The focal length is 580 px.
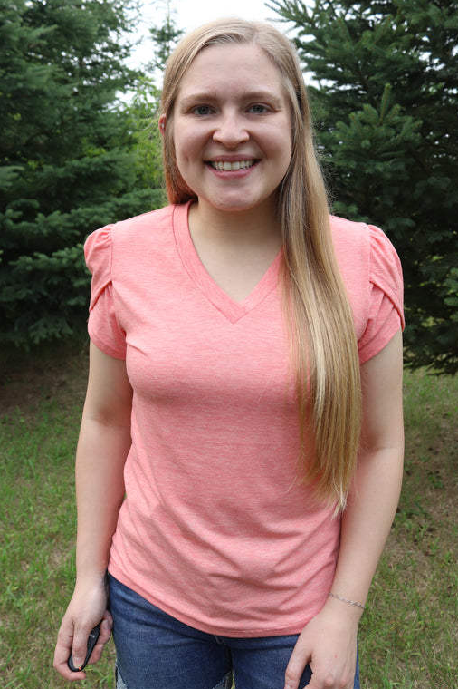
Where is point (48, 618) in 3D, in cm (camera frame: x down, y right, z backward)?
(138, -91, -291)

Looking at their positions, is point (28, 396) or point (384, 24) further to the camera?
point (28, 396)

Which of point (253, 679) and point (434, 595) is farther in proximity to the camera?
point (434, 595)

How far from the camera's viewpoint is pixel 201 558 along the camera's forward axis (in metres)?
1.20

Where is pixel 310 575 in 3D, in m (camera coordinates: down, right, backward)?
(0.48, 0.17, -1.20)

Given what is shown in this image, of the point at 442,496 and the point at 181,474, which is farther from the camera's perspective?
the point at 442,496

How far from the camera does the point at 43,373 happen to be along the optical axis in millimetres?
6095

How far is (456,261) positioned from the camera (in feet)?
11.2

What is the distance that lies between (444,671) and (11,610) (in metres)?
2.12

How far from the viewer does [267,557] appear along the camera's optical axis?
3.84ft

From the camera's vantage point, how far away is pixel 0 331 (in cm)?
541

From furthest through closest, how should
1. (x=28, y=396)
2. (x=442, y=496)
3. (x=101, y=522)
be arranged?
1. (x=28, y=396)
2. (x=442, y=496)
3. (x=101, y=522)

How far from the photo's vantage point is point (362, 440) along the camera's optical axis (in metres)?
1.27

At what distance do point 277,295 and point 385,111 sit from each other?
7.78 ft

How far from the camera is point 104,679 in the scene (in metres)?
2.58

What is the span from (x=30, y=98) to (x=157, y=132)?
372 centimetres

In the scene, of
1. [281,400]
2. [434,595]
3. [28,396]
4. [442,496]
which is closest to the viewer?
[281,400]

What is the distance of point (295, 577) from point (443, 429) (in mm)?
3924

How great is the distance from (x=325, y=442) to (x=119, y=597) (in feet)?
2.02

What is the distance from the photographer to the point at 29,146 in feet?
17.2

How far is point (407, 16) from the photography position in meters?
3.15

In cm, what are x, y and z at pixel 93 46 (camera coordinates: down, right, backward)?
(-279, -127, -542)

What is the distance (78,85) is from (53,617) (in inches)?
180
